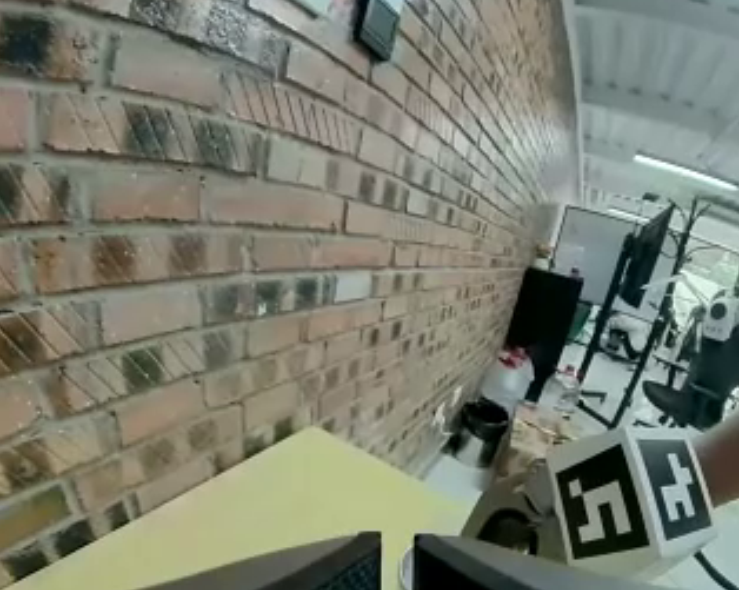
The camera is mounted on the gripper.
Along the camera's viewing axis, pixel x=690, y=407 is 1.888 m out.
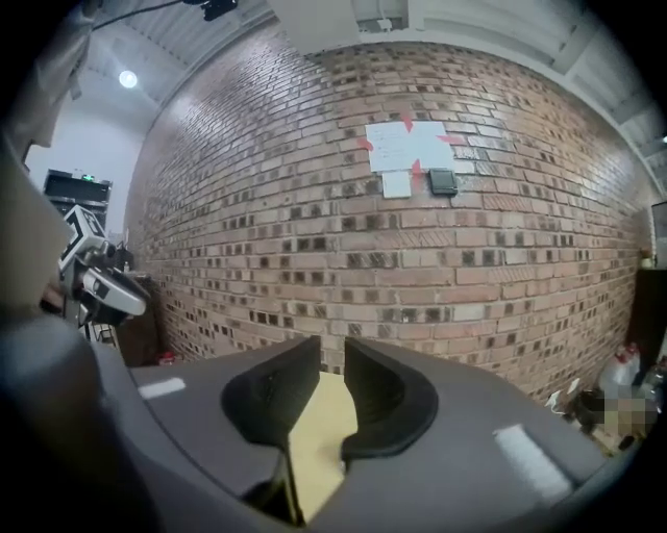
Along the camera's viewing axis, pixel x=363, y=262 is 0.505 m out.
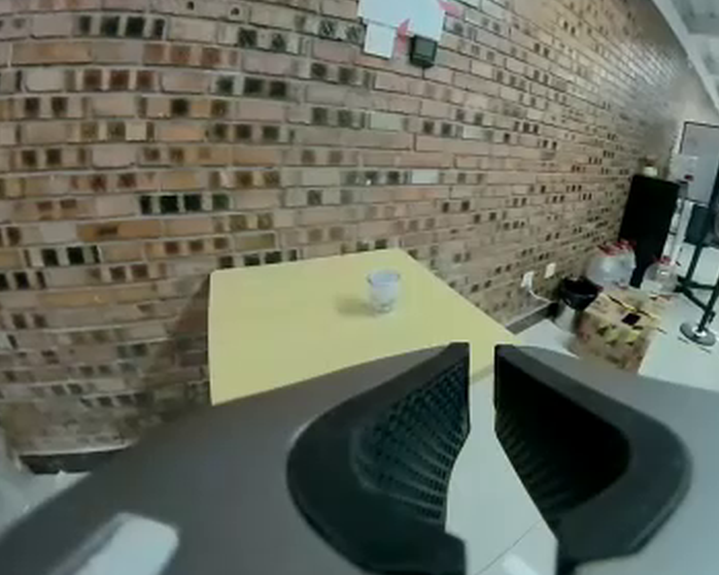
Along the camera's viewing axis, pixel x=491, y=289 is 1.494 m out.
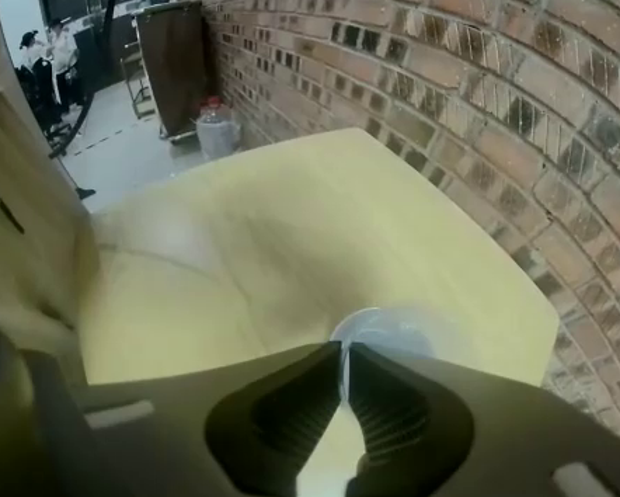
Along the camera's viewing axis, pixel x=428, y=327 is 0.225 m out.
